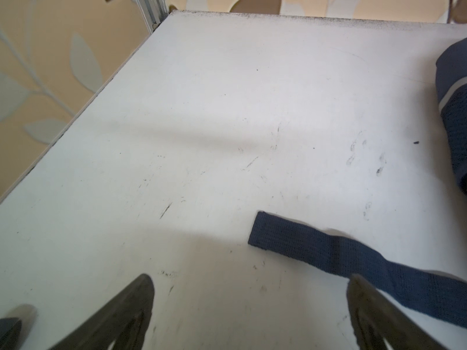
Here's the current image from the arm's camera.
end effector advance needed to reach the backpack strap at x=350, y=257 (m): 0.03
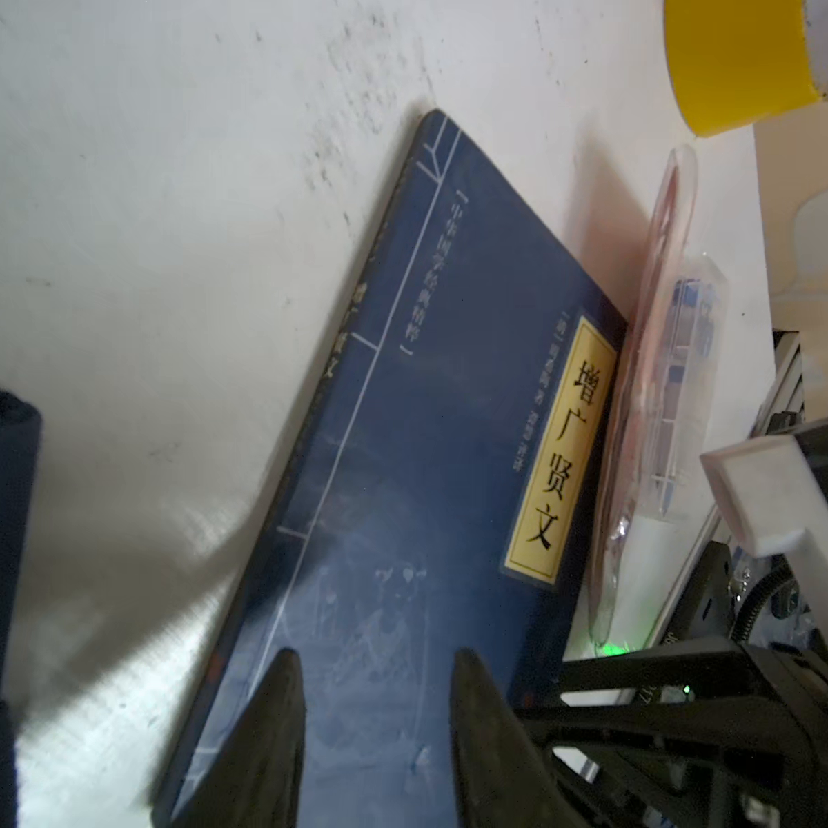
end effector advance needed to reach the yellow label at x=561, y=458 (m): 0.09
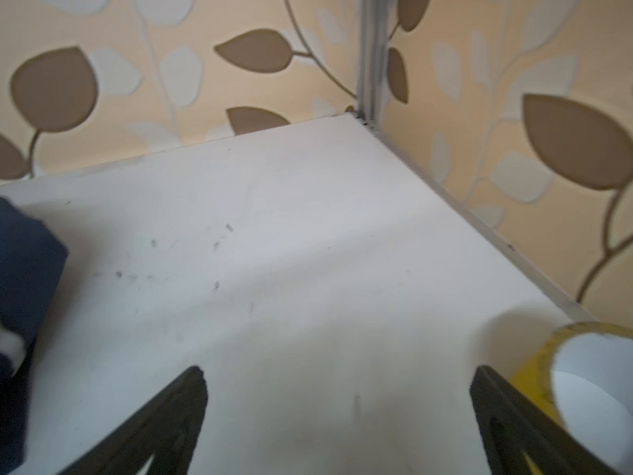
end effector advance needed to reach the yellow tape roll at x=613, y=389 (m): 0.04
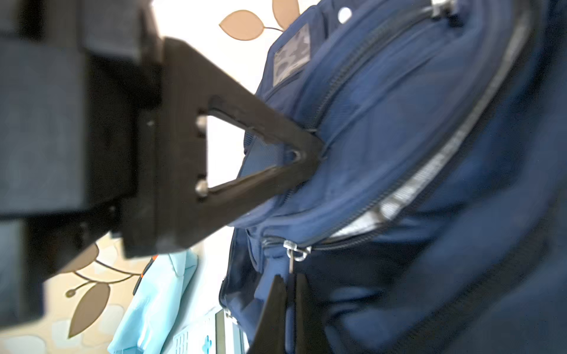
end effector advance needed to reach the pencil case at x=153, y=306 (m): 0.16
